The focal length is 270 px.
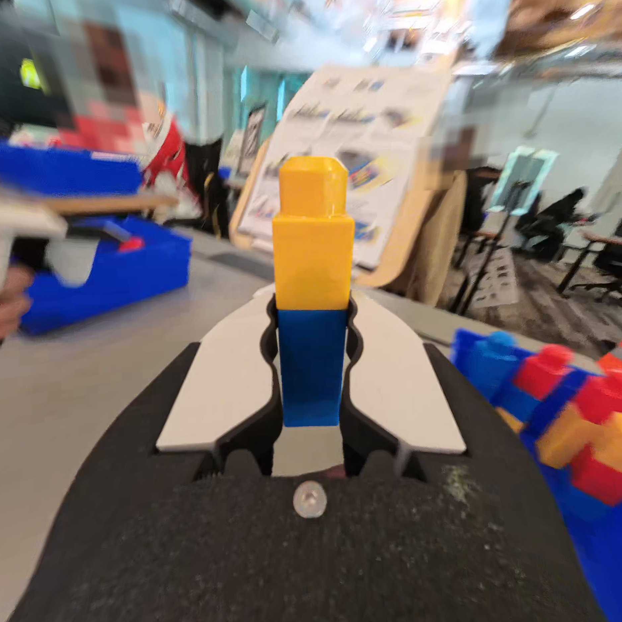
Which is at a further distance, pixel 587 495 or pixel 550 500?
pixel 587 495

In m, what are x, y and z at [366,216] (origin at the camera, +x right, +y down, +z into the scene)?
(0.094, -0.159, 0.456)

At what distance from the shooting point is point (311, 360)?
0.129 m

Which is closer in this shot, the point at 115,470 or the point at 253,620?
the point at 253,620

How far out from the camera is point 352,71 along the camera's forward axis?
544 millimetres

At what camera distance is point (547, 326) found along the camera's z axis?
2.491 m

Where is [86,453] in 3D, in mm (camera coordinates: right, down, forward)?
(-216, 138, 259)

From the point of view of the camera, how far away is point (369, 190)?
18.06 inches

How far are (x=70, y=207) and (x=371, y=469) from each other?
960mm

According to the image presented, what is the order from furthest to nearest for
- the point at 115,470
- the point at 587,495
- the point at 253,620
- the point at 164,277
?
1. the point at 164,277
2. the point at 587,495
3. the point at 115,470
4. the point at 253,620

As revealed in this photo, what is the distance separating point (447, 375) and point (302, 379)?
2.83 inches

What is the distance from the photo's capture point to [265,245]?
486 millimetres

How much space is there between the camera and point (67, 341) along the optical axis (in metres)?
0.390

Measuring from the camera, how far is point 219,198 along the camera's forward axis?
1.567m

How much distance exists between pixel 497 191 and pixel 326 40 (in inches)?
185.49

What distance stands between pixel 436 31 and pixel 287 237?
5.383 meters

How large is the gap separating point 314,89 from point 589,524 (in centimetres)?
76.1

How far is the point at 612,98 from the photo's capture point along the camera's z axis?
4197 mm

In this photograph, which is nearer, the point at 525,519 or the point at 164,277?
the point at 525,519

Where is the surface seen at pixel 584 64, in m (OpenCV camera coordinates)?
(3.874, -3.481, 3.800)

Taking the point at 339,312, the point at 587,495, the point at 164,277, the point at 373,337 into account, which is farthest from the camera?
the point at 164,277

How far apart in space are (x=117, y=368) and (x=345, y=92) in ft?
2.023

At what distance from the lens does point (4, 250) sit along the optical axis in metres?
0.184
